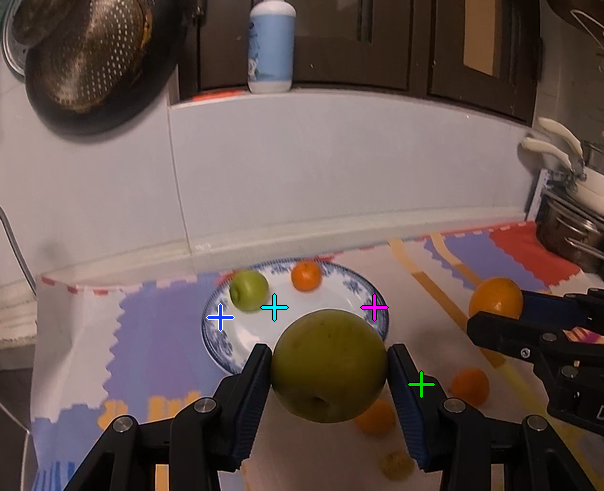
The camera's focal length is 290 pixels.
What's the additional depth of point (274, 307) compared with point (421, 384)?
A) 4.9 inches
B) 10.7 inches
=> B
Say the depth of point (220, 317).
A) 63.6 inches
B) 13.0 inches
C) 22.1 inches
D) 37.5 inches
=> B
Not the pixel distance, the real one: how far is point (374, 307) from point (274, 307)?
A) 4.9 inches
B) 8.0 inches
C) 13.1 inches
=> A
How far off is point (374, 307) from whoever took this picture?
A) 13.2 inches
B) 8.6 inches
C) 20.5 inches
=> A
